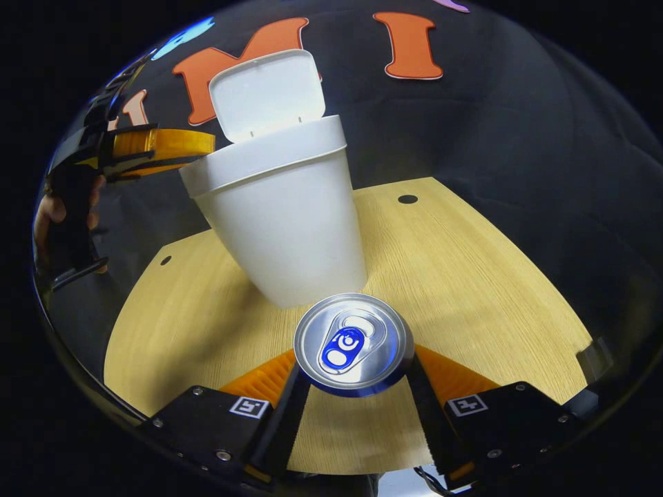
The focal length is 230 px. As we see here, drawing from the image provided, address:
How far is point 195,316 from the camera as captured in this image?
347mm

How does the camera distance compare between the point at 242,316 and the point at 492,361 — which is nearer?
the point at 492,361

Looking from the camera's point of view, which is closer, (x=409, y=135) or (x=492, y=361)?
(x=492, y=361)

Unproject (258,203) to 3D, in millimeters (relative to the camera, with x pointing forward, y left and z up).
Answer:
(183, 64, 45)

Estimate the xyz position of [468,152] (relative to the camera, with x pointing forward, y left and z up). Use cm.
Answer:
(45.9, -36.0, 30.0)

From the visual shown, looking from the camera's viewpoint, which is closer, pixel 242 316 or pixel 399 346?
pixel 399 346

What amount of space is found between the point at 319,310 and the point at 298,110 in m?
0.304

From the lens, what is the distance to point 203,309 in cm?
35.8

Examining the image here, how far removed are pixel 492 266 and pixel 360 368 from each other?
0.911 feet

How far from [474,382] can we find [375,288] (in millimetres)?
218

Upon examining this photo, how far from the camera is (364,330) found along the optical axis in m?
0.110

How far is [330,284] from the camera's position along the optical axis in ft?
0.880

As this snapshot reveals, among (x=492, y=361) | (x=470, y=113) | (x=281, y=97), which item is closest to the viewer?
(x=492, y=361)

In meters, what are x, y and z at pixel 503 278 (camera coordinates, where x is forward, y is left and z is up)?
(0.235, -0.237, -0.046)

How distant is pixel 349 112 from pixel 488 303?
48.2cm

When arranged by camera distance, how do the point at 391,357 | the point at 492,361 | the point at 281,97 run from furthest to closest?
the point at 281,97, the point at 492,361, the point at 391,357

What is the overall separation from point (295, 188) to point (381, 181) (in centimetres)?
43.0

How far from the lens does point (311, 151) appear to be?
16.1 cm

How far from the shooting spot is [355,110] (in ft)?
1.288

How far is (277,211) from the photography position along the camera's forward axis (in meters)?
0.191

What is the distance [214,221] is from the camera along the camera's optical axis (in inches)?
7.80

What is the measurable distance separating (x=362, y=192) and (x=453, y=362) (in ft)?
1.651

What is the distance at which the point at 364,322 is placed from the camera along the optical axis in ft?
0.371
